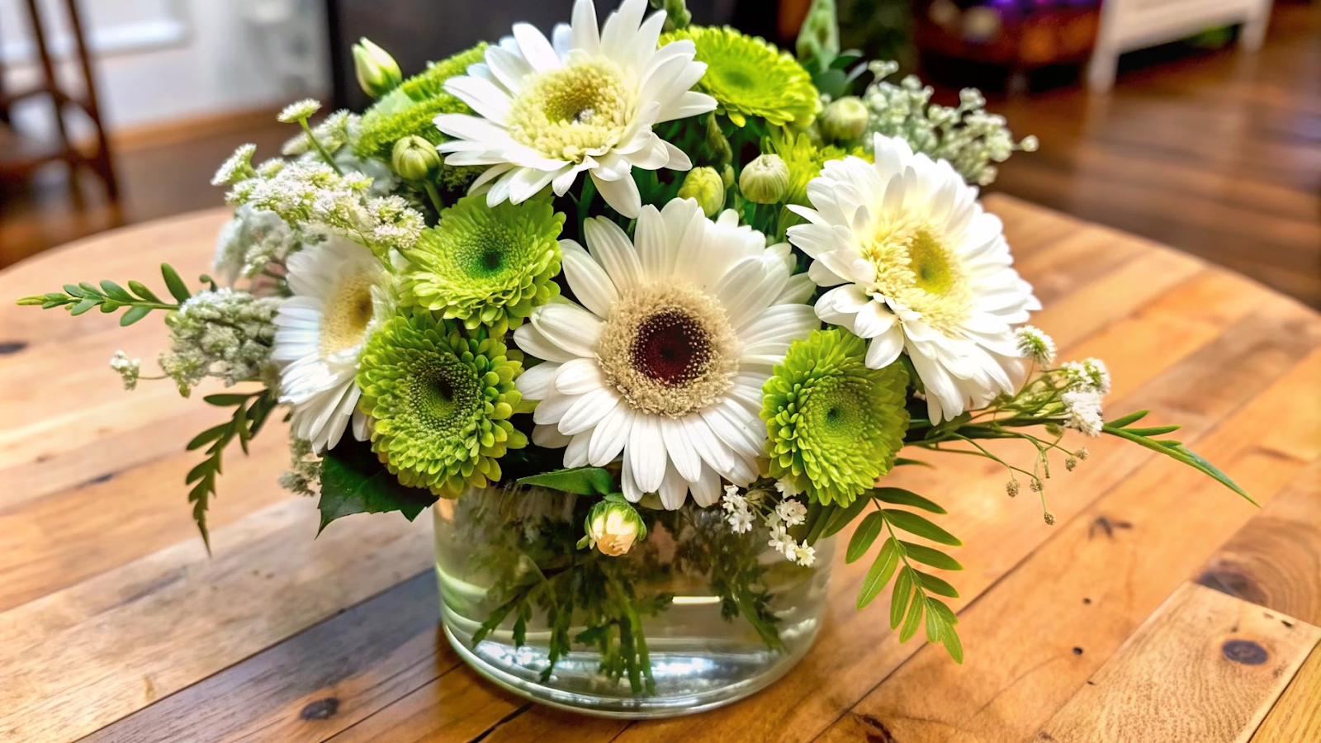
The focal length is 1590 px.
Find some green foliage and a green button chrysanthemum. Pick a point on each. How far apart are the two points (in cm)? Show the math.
Green foliage: at (114, 298), depth ~ 58.1 cm
Green button chrysanthemum: at (440, 402), depth ~ 55.1 cm
Gap in the image plane ~ 12.9 cm
Depth gap = 58.1 - 55.1 = 3.0 cm
Straight-line distance = sqrt(gap in the image plane**2 + depth gap**2) = sqrt(12.9**2 + 3.0**2) = 13.2 cm
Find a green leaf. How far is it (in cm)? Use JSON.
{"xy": [1180, 456], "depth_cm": 56.4}
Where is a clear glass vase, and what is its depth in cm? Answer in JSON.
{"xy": [620, 606], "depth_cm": 58.7}
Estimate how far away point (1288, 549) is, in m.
0.727
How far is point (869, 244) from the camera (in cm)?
55.6
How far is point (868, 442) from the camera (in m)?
0.556
